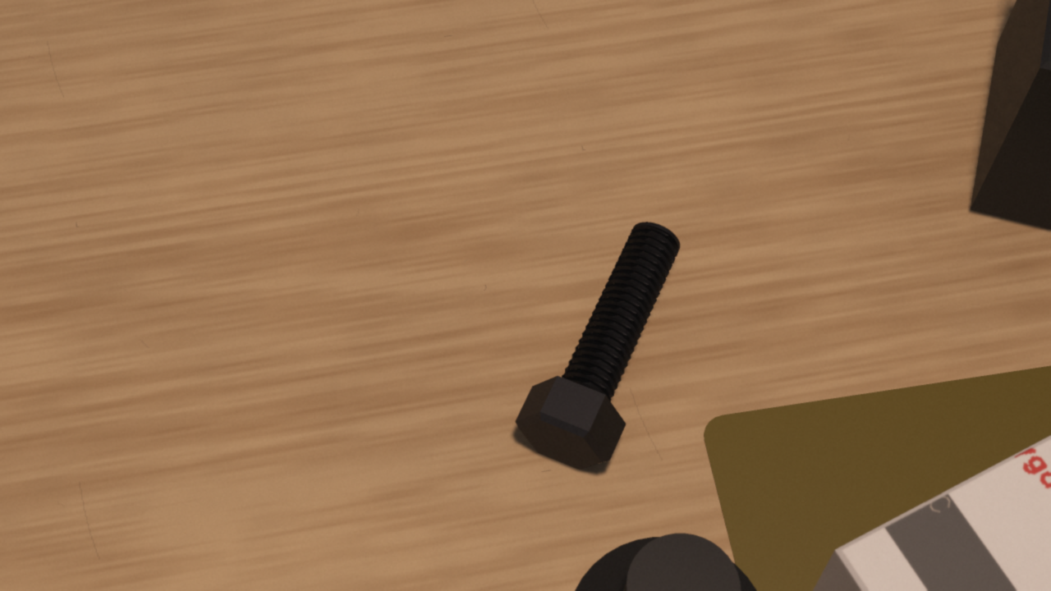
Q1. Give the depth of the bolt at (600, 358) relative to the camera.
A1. It's about 57 cm away.

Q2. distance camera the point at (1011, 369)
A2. Roughly 60 cm.

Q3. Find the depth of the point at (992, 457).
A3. Depth: 58 cm.

